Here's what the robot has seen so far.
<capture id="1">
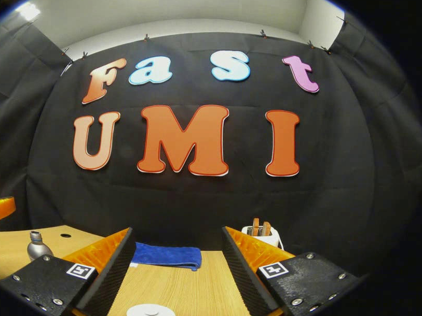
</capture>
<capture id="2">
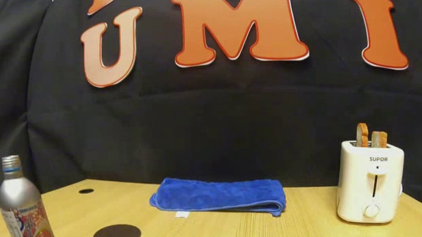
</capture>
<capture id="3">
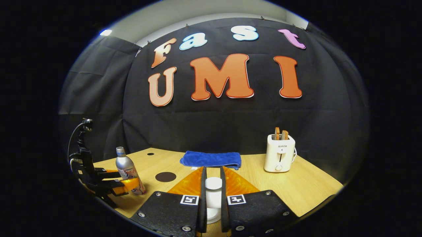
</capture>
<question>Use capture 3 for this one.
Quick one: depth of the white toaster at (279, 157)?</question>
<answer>Around 0.320 m.</answer>
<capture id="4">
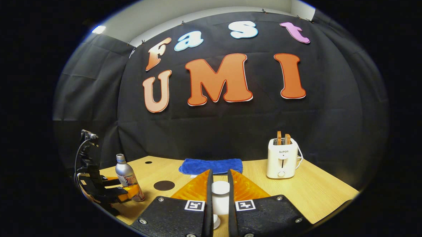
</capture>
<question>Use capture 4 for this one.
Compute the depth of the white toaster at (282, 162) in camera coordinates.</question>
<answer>I'd say 0.319 m.</answer>
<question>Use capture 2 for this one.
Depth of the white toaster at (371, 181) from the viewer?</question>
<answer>Somewhere near 0.287 m.</answer>
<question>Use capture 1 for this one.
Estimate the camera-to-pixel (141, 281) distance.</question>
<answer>0.326 m, roughly.</answer>
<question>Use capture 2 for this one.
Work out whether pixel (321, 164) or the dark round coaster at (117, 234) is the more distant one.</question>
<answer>pixel (321, 164)</answer>
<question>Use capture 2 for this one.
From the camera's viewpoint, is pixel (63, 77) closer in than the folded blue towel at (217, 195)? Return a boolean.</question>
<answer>False</answer>
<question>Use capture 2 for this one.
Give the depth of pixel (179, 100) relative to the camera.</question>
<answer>I'd estimate 0.610 m.</answer>
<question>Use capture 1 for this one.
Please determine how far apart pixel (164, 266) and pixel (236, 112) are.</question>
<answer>Close to 0.729 m.</answer>
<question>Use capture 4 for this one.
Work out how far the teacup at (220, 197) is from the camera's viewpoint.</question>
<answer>The teacup at (220, 197) sits about 0.083 m away.</answer>
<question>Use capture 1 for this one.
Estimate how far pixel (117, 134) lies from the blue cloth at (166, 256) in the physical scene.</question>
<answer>That's roughly 0.616 m.</answer>
